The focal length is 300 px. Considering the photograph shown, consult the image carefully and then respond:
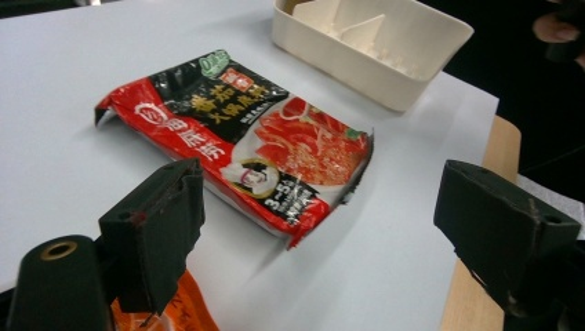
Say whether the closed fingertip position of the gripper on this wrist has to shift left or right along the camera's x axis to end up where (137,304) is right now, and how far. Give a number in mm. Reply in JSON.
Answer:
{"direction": "left", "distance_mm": 44}

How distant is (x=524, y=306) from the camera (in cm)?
6.9

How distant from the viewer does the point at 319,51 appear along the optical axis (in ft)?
1.234

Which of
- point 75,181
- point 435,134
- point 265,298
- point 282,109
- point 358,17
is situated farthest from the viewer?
point 358,17

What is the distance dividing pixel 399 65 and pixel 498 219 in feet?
1.417

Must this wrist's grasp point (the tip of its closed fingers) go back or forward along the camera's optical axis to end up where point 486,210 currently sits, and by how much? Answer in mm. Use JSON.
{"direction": "back", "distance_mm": 36}

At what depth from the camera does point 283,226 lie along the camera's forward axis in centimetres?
18.8

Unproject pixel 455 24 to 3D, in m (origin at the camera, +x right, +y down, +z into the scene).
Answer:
(0.214, -0.186, 0.390)

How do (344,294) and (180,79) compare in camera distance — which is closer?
(344,294)

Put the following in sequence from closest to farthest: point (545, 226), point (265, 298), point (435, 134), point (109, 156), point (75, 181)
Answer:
point (545, 226) → point (265, 298) → point (75, 181) → point (109, 156) → point (435, 134)

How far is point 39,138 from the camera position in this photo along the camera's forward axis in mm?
227

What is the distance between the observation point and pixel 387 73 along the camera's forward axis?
0.342m

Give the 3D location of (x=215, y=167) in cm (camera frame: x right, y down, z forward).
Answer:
(-5.5, 0.1, 21.4)

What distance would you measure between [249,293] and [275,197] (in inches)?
2.44

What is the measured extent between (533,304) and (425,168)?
0.855 ft

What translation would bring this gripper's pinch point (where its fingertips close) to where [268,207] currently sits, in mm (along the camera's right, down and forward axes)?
(-26, 20, 83)

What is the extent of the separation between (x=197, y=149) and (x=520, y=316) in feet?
0.668

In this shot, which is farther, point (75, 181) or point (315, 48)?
point (315, 48)

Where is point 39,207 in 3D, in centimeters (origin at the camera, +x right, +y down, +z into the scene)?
(-16.4, 2.7, 19.2)

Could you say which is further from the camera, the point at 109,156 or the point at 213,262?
the point at 109,156

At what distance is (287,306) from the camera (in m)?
0.187

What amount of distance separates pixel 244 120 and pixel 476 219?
21.4 centimetres

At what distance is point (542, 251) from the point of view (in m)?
0.065

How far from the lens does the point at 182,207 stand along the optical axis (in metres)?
0.081

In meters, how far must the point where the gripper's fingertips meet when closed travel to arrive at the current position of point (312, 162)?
0.115

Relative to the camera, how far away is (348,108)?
35.5 cm

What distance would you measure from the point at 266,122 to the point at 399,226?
143 mm
